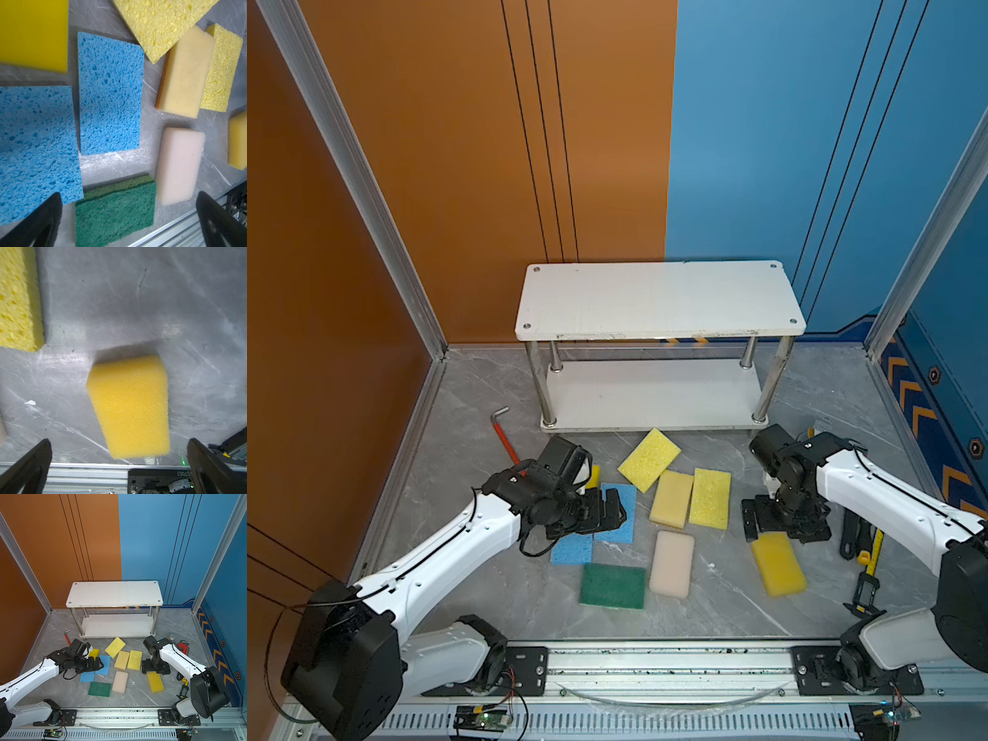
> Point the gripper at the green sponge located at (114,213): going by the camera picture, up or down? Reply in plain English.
The answer is down.
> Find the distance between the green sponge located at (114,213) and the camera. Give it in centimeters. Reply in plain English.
About 18.2cm.
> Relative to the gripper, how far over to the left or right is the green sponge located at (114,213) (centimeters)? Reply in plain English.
It comes to 1.8cm left.
